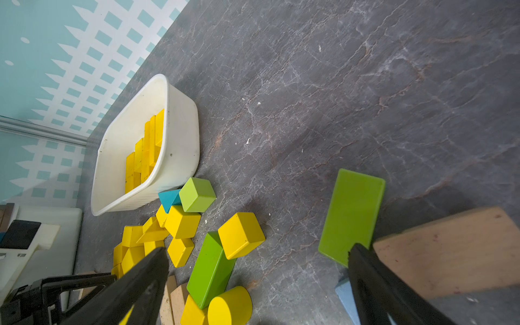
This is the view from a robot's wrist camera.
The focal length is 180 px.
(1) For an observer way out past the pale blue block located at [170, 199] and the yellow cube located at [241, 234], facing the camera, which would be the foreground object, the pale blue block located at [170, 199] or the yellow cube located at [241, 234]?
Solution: The pale blue block.
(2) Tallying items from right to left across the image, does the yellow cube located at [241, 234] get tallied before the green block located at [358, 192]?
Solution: No.
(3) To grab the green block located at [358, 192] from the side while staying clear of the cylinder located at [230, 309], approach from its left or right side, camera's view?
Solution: Right.
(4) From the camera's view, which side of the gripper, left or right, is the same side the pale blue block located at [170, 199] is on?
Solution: Left.
